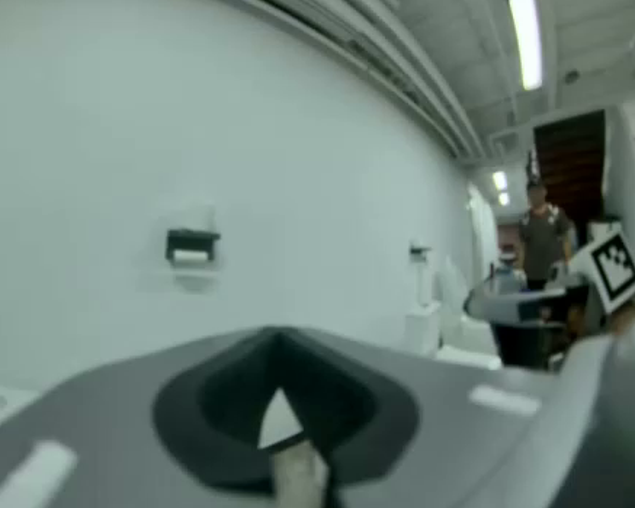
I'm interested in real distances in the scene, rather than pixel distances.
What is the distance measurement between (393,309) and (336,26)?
2205 millimetres

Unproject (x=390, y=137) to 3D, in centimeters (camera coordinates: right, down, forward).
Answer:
(68.7, -102.4, 179.3)

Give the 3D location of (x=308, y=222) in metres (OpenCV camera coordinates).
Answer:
(-0.041, -0.152, 1.068)

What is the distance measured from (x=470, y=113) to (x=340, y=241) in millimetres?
2966

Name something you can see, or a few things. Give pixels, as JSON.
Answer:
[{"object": "person", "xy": [539, 238]}]

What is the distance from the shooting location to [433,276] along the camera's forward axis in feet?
7.25

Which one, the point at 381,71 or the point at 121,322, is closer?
the point at 121,322

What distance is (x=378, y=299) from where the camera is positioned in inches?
58.08

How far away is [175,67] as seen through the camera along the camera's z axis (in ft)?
1.95

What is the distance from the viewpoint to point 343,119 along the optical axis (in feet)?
4.36

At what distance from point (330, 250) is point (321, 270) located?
0.12 m

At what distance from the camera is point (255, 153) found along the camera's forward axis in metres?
0.87

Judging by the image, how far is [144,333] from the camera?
58.1cm

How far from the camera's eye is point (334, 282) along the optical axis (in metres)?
1.18

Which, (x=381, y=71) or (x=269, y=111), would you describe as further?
(x=381, y=71)

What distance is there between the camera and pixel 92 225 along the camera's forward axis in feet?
1.52

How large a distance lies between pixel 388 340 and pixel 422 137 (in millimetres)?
2374

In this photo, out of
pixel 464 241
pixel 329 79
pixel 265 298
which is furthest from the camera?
pixel 464 241
